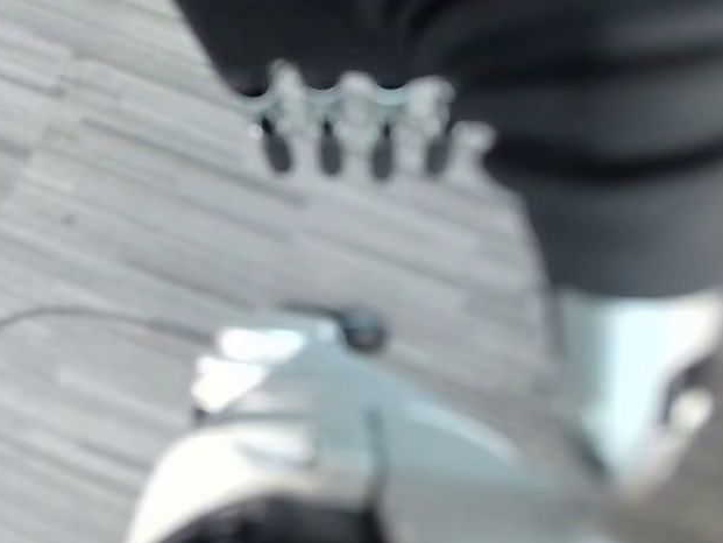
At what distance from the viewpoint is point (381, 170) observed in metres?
0.144

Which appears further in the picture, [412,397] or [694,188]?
[412,397]

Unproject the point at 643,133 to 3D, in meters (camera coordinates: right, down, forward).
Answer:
(0.075, -0.037, 0.098)

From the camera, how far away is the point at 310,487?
158 millimetres

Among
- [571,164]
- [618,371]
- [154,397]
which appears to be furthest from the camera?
[154,397]

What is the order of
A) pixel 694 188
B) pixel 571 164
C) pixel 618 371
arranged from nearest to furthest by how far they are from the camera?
pixel 571 164
pixel 694 188
pixel 618 371

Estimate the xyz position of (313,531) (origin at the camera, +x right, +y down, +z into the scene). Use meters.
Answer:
(-0.019, 0.102, 0.138)

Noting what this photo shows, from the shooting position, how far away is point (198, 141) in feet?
2.042

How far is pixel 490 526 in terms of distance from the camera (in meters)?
0.180

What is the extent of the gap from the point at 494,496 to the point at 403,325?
1.324ft

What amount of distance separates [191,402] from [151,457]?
0.360ft

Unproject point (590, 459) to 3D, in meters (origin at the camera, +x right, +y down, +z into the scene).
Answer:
(0.135, 0.111, 0.208)

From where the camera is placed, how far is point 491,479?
8.08 inches

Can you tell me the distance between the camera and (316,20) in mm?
83

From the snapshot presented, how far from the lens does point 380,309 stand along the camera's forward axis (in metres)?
0.599

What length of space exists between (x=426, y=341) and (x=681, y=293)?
472 millimetres

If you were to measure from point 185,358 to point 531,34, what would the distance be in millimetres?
642

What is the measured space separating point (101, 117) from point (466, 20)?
0.737 metres

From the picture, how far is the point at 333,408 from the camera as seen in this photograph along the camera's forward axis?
0.215 m

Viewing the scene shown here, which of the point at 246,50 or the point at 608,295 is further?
the point at 608,295

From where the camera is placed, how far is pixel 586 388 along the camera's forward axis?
7.12 inches

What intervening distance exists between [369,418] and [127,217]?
574mm
